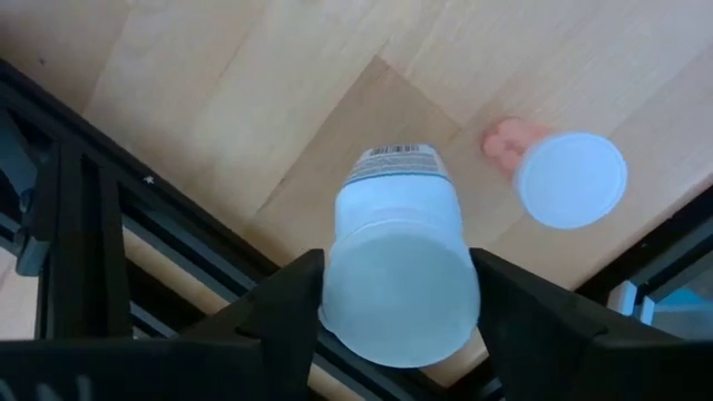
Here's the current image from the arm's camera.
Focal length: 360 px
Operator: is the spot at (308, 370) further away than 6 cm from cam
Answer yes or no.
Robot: Yes
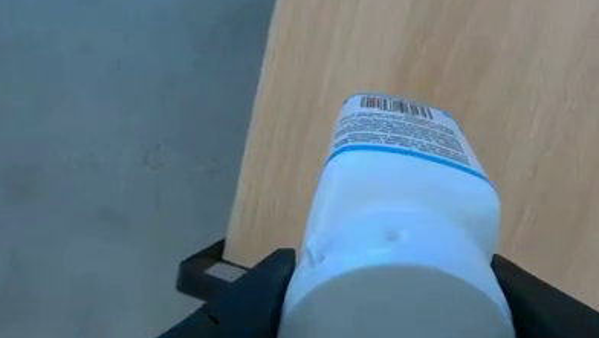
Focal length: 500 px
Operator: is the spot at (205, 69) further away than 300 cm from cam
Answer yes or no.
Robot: No
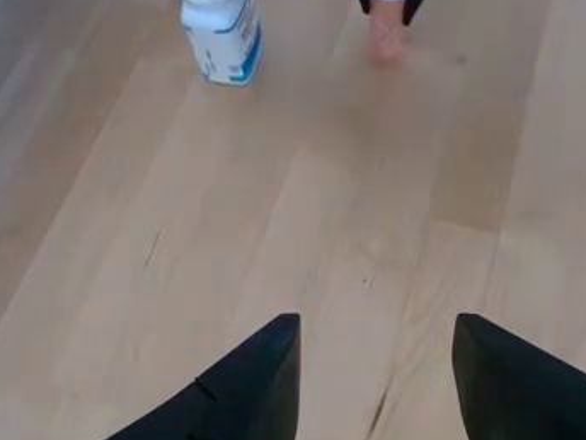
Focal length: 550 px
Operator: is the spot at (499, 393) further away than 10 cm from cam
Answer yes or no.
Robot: No
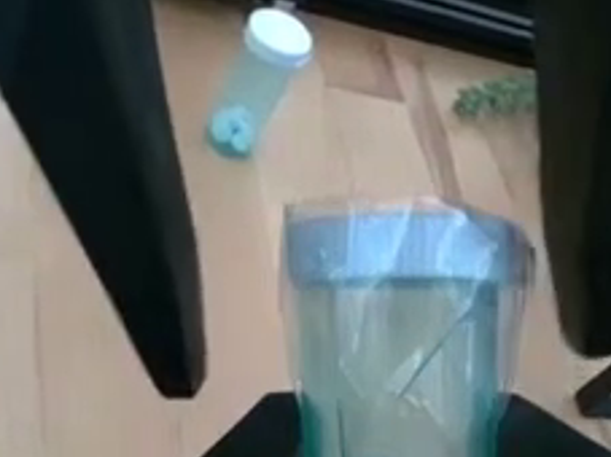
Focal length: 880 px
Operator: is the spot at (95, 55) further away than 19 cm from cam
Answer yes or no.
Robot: No
